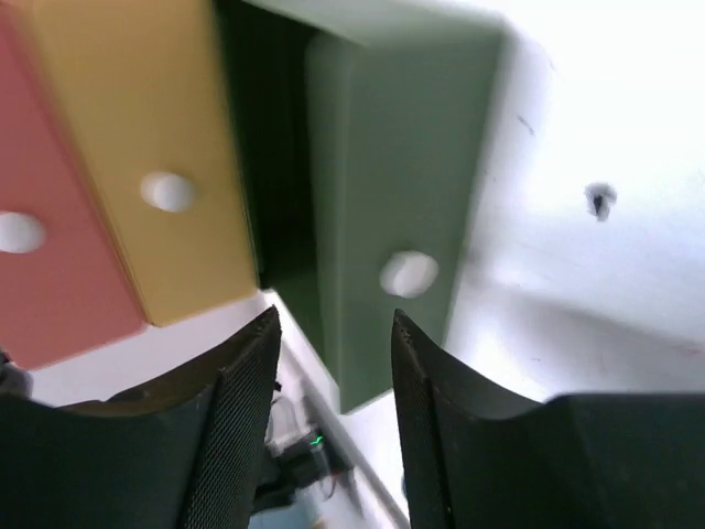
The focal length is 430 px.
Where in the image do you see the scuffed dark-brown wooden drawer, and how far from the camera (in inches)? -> The camera can't see the scuffed dark-brown wooden drawer from here.
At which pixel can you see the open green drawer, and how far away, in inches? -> 386,165, 5.9 inches
